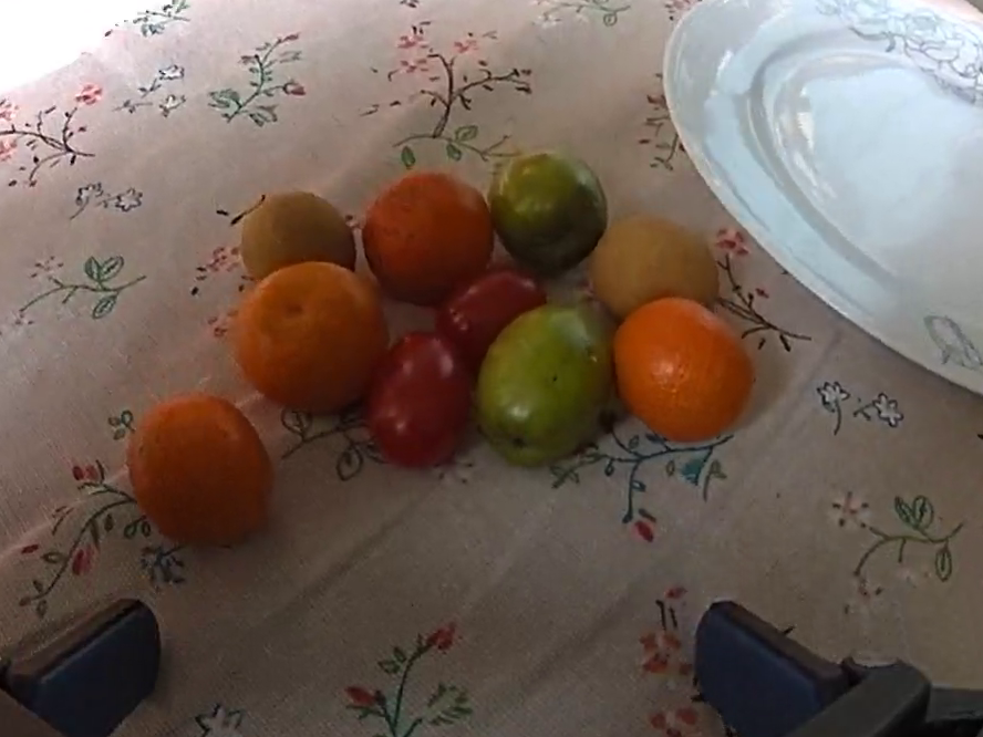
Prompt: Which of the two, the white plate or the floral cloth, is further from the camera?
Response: The white plate.

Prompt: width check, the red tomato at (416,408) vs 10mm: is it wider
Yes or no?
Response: Yes.

